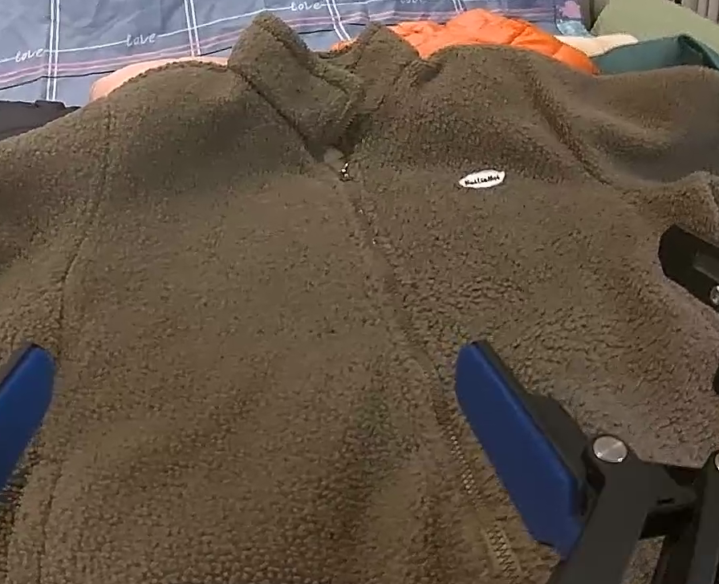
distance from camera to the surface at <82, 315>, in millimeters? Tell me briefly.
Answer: Its depth is about 323 mm.
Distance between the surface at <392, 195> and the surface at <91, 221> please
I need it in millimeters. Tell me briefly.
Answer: About 261 mm, straight-line.
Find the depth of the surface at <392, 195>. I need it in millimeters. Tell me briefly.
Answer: I'd say 425 mm.
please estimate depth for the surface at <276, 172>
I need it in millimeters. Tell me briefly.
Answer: It's about 437 mm away.
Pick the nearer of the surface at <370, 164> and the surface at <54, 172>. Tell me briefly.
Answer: Going with the surface at <54, 172>.
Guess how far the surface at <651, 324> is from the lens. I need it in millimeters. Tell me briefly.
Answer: 305 mm from the camera.
